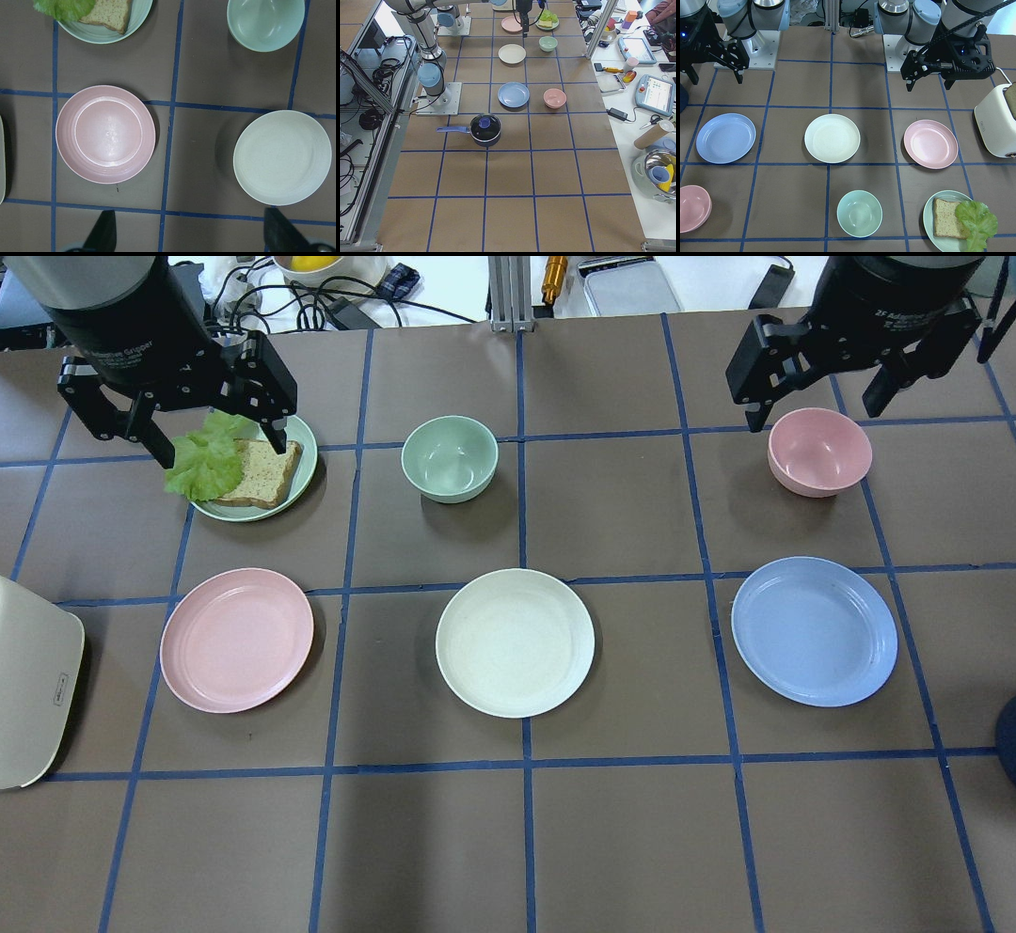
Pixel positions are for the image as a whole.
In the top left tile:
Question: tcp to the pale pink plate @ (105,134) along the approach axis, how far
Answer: approx. 13.7 inches

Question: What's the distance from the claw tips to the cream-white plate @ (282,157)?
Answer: approx. 16.5 inches

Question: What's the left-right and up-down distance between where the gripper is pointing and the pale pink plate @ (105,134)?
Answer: 5.8 inches to the left, 0.1 inches up

